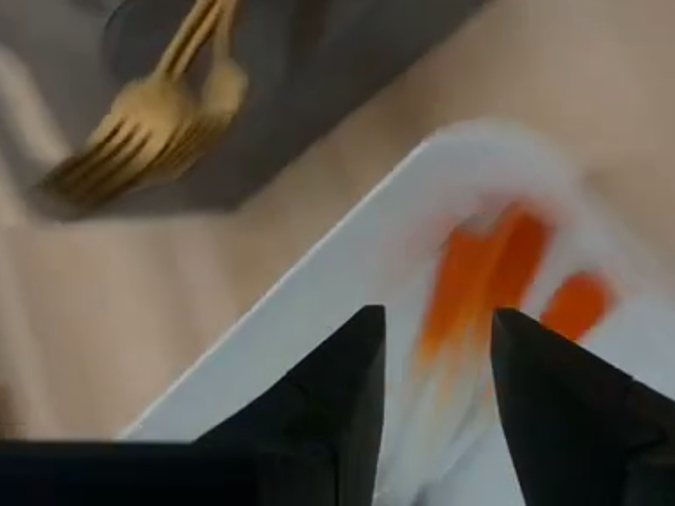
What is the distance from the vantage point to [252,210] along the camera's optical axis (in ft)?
0.800

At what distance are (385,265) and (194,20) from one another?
11.7cm

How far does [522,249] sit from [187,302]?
0.465ft

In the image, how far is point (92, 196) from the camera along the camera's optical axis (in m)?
0.194

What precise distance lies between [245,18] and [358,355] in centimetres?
20.9

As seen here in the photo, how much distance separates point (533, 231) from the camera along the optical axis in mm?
197

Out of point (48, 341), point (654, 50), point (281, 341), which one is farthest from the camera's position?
point (48, 341)

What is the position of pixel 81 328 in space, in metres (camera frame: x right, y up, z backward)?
(-0.115, -0.034, -0.273)

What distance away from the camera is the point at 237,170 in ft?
0.813

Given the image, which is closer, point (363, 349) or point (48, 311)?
point (363, 349)

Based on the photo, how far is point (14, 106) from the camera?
231 millimetres

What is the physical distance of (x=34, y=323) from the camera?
0.933 feet

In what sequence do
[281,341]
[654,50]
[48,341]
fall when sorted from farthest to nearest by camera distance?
1. [48,341]
2. [281,341]
3. [654,50]

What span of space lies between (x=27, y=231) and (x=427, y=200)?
200 mm

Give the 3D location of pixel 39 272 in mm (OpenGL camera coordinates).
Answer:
(-140, -9, -286)

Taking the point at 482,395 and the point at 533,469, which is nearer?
the point at 533,469

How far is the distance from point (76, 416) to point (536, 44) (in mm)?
252

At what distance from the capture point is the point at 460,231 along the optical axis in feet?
0.677

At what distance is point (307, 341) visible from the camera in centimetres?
22.9

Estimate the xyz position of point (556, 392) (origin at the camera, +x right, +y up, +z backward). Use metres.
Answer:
(0.029, -0.019, -0.074)

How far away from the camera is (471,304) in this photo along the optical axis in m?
0.203

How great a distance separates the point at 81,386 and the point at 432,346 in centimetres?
16.4

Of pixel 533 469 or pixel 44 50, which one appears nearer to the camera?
pixel 533 469
